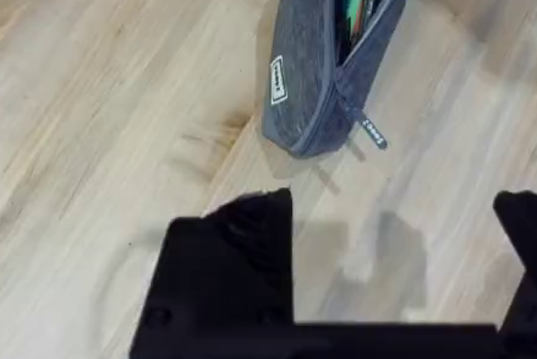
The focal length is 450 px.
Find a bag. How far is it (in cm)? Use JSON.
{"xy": [322, 53], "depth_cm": 32.9}
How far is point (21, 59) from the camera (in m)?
0.40
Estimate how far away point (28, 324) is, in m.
0.36
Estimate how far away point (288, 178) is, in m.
0.40
